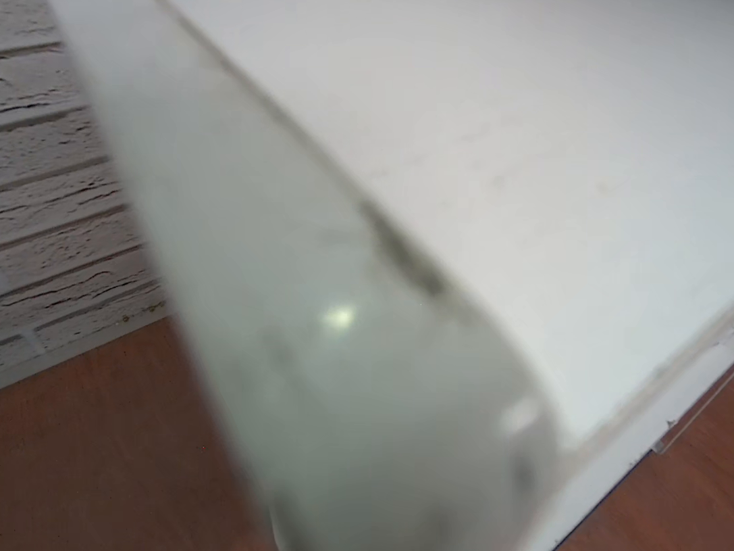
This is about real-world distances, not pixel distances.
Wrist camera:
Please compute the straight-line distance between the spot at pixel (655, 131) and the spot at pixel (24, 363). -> Straight line: 21.7 inches.
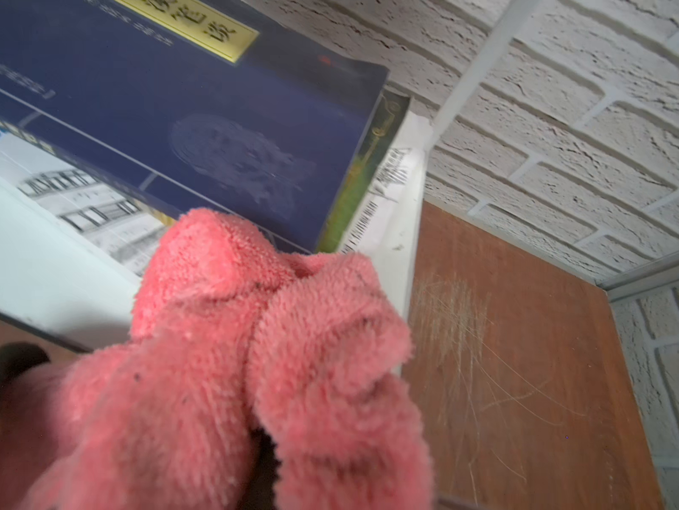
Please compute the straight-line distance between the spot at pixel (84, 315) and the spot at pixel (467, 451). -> Straight line: 14.1 inches.
